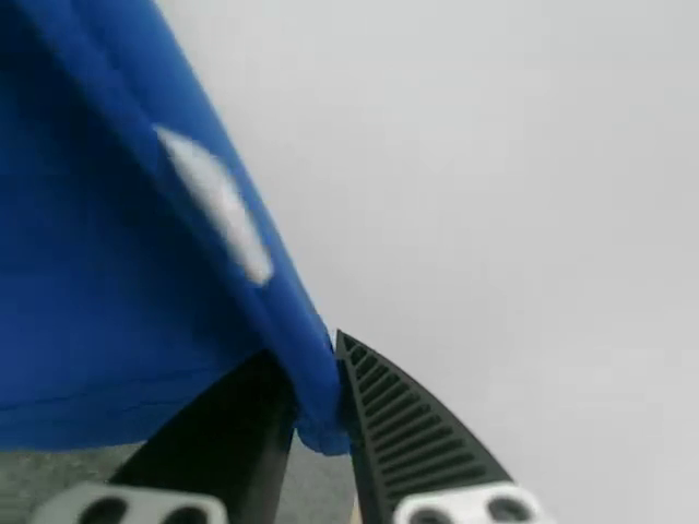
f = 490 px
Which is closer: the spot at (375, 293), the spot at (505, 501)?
The spot at (505, 501)
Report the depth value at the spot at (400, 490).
About 81mm
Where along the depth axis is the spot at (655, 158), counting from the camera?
About 450mm
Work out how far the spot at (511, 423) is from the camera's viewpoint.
About 635mm
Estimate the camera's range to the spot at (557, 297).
About 566mm
